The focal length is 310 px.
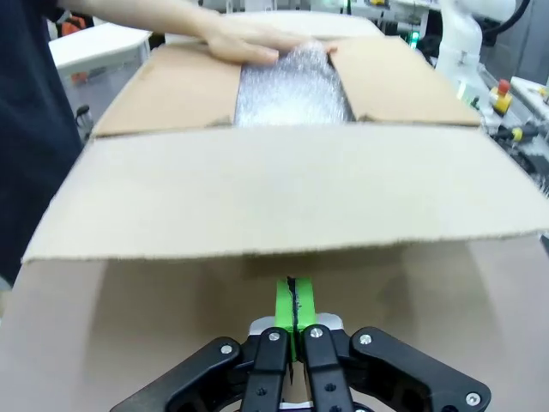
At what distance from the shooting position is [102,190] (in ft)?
0.566

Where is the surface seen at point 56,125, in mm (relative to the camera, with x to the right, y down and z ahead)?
(-349, -136, 401)

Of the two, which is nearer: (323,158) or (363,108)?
(323,158)

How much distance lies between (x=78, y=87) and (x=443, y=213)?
3700 mm

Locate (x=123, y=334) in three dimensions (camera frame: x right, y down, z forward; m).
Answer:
(-0.122, 0.102, 0.220)

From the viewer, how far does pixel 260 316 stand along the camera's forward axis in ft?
0.767

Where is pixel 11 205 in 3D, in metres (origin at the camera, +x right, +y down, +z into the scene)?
(-0.383, -0.007, 0.338)

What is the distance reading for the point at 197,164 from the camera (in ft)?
0.614

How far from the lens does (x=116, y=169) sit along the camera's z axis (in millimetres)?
189

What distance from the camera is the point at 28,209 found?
0.373 metres

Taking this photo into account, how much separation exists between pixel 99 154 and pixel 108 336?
0.482 feet

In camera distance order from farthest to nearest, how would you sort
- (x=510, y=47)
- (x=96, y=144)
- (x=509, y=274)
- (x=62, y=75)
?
(x=510, y=47), (x=62, y=75), (x=509, y=274), (x=96, y=144)

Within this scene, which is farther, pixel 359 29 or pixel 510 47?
pixel 510 47

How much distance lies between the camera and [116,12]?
0.345m

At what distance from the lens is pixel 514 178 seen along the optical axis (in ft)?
0.557

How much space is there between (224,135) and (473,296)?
9.98 inches

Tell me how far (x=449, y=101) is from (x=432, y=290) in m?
0.181

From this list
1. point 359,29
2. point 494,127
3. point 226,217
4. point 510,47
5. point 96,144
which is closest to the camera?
point 226,217

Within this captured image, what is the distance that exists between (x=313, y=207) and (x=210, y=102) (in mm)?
157

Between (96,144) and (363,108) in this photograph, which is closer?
(96,144)

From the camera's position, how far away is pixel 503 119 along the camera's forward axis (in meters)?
0.727

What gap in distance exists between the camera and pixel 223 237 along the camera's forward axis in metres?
0.140

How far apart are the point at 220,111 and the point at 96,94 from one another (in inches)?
119.94
